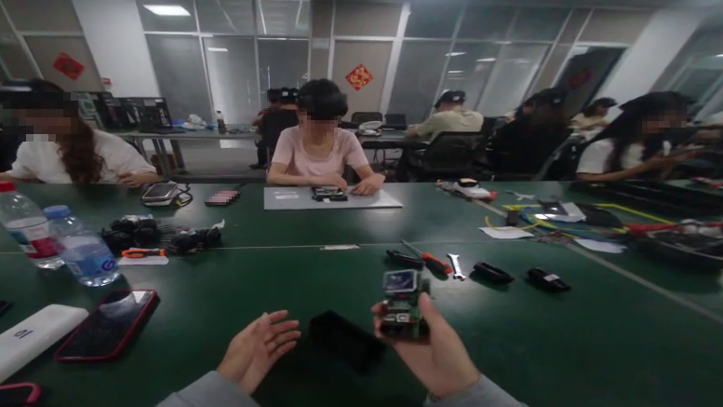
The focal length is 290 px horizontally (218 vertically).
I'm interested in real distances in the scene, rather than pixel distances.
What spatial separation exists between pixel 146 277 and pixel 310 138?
3.385 feet

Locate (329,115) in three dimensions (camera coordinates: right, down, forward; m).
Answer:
(-0.135, -0.429, 1.196)

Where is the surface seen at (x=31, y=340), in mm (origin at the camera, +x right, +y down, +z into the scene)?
(-448, 240, 270)

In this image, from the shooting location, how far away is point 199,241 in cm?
63.3

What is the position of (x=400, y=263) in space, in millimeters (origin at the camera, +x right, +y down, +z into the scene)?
(82, 172, 637)

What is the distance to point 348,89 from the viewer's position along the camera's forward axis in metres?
5.951

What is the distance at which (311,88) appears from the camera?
1.224 metres

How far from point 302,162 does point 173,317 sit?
44.41 inches

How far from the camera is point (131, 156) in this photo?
4.204 ft

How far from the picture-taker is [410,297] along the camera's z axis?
32.0 centimetres

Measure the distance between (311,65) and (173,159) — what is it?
3442 mm

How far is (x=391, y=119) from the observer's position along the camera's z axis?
18.507ft

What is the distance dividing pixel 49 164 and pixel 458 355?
6.008 ft

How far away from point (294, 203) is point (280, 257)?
1.263ft

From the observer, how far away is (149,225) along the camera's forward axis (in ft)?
2.167

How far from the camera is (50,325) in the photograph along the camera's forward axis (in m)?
0.301

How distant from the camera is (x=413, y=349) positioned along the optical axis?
289 mm
